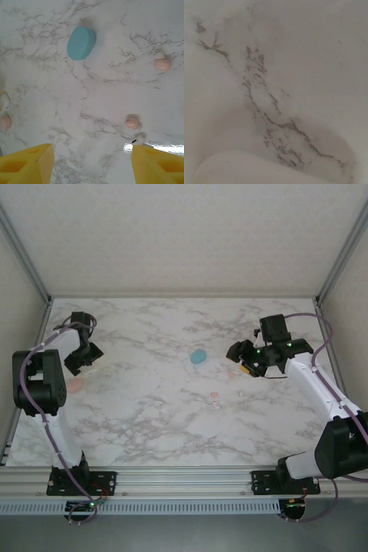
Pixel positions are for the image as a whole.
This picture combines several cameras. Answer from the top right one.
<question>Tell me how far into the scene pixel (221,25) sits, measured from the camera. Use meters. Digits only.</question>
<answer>0.094</answer>
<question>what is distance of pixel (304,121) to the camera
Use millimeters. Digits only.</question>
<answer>101</answer>
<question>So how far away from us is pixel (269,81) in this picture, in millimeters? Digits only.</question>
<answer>98</answer>
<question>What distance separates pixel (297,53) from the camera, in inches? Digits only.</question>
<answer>3.8</answer>
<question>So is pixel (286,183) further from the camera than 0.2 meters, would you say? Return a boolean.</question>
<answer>False</answer>
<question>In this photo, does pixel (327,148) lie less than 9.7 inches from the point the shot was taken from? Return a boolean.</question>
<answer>True</answer>
